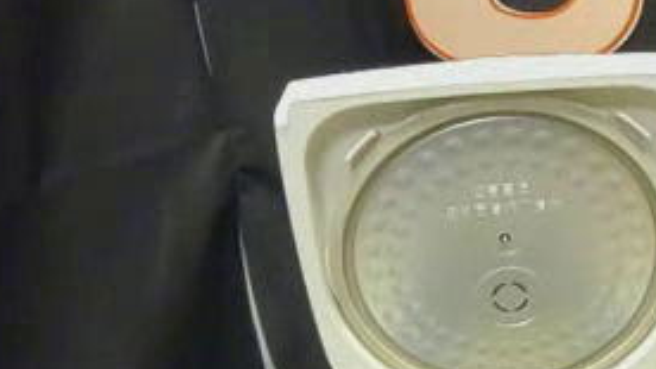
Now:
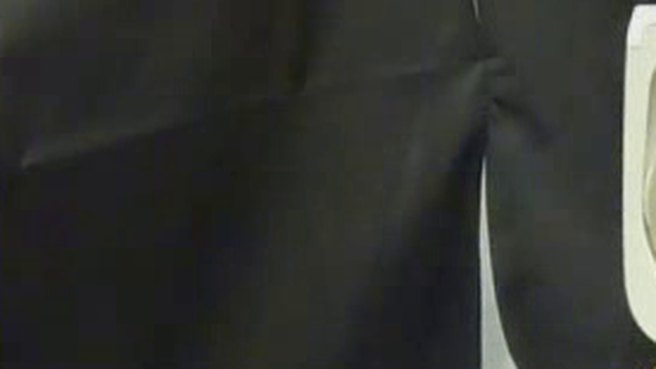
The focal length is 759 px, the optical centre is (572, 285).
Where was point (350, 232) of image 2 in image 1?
[111, 319]
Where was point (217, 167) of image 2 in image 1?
out of view
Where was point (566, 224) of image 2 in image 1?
hidden
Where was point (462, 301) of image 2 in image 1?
out of view
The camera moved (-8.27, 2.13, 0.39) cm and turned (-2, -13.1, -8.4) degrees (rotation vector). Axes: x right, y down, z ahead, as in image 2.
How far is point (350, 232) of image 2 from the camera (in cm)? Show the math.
In image 1: (111, 319)
Lens distortion: too large to triangulate
Depth by eye ≈ 83.2 cm
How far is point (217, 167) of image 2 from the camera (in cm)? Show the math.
In image 1: out of view, so can't triangulate
Depth by eye ≈ 65.2 cm
